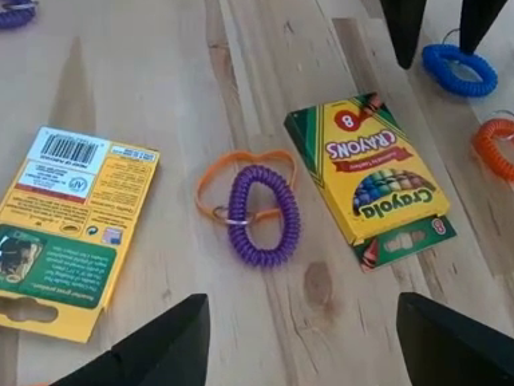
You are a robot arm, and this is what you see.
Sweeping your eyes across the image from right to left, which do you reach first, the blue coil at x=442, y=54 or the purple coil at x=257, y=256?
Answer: the blue coil
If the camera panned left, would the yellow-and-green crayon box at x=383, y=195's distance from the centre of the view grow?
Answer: yes
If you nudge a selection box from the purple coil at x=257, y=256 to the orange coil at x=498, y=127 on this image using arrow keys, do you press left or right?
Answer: right
